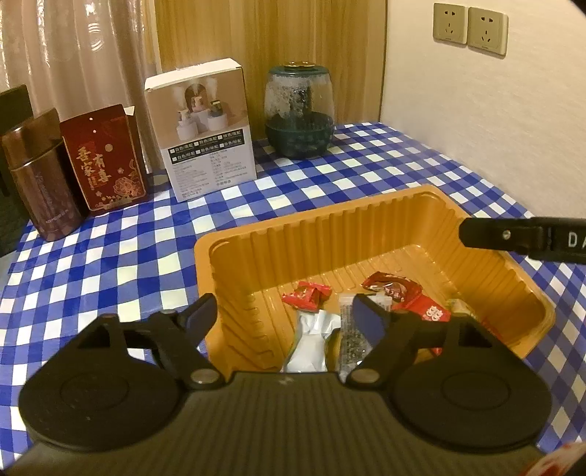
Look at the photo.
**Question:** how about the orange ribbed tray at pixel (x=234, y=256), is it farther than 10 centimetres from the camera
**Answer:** yes

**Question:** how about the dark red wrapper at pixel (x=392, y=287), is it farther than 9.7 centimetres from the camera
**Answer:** yes

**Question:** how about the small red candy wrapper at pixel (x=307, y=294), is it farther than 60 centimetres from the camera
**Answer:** no

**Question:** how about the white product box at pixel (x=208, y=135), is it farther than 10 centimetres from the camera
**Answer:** yes

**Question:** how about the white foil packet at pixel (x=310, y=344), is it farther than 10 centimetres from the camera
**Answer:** yes

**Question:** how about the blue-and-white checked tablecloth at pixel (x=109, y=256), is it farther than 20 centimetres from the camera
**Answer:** yes

